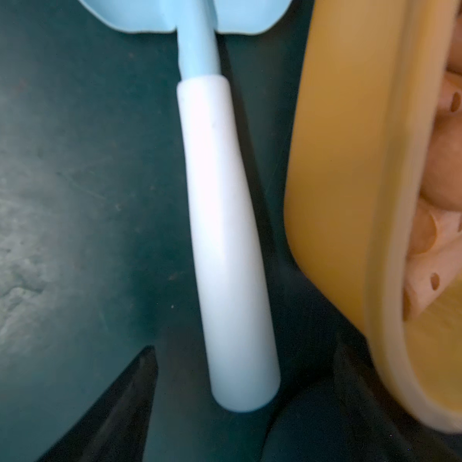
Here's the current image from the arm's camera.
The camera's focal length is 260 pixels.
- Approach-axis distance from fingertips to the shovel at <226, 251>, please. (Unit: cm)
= 1.0
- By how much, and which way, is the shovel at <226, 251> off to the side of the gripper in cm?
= left 1.0
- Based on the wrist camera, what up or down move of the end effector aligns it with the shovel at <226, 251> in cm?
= up 4.1
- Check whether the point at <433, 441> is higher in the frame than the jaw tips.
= no
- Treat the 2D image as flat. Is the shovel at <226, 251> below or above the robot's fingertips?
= above
